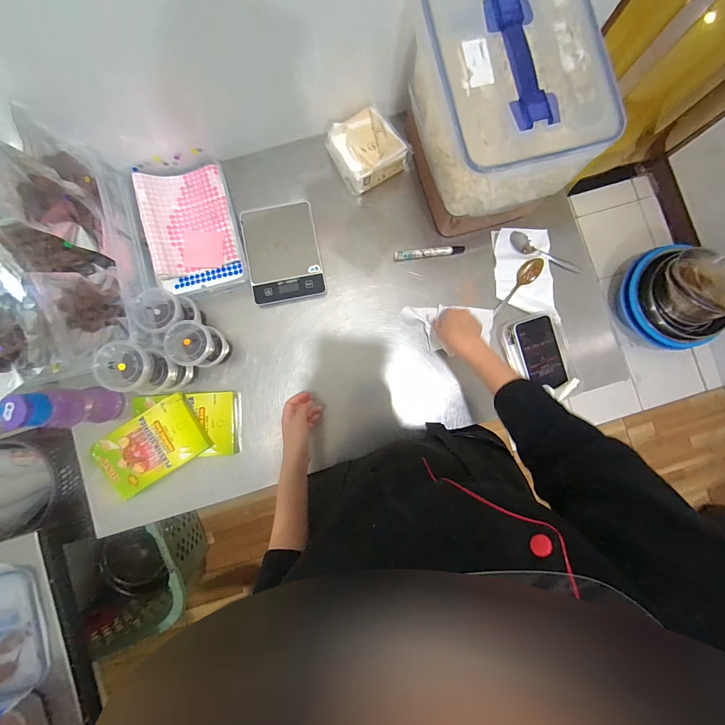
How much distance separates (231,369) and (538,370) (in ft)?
2.03

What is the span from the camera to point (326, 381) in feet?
2.21

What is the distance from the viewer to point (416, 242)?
696 millimetres

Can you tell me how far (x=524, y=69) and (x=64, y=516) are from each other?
65.04 inches

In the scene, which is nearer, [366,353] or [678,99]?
[366,353]

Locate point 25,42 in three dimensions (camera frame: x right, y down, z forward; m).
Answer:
(-0.509, -0.483, 0.497)

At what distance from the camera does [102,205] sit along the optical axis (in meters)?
0.56

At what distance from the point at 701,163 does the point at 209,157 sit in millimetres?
1728

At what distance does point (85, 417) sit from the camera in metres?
0.56

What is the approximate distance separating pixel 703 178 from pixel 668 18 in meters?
0.91

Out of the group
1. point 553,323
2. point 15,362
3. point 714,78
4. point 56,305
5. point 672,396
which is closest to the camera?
point 56,305

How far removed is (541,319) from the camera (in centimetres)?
64.5

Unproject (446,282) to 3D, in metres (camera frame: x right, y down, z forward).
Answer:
(0.176, -0.168, 0.693)

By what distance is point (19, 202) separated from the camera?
16.50 inches

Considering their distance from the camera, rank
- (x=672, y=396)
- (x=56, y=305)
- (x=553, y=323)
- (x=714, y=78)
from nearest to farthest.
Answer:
(x=56, y=305) → (x=553, y=323) → (x=714, y=78) → (x=672, y=396)

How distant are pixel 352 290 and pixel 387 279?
0.08m

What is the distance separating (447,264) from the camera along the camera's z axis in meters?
0.69

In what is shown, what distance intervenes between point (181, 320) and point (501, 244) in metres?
0.63

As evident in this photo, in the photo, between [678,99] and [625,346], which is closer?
[678,99]

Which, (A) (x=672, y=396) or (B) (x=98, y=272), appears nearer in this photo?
(B) (x=98, y=272)

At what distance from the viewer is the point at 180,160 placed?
654 mm

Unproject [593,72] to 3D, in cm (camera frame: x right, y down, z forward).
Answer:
(30.1, -37.7, 42.8)

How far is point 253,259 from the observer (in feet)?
2.18
